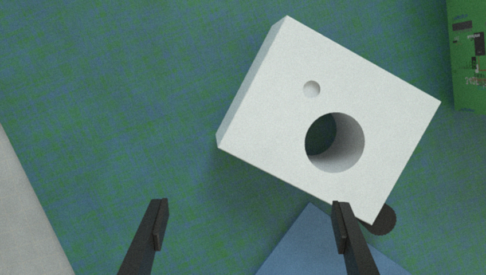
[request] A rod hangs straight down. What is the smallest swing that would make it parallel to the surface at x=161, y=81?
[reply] 90 deg
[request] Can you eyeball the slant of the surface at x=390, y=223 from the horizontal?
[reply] 0 deg
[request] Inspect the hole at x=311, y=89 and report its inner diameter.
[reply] 1.0 centimetres
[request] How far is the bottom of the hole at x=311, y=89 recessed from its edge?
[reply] 0.3 centimetres
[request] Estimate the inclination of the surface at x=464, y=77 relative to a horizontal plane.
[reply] 90 deg
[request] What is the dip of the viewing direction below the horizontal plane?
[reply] 81 deg
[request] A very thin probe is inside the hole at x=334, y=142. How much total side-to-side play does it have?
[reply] 3.4 centimetres
